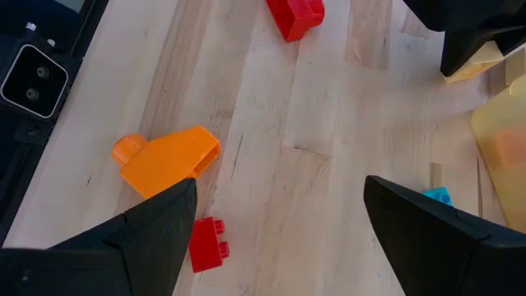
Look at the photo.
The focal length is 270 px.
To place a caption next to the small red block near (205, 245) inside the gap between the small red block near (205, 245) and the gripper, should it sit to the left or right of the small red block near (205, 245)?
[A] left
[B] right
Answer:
B
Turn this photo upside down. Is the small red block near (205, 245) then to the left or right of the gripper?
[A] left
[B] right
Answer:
B
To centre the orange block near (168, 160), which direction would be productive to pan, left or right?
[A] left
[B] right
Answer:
A
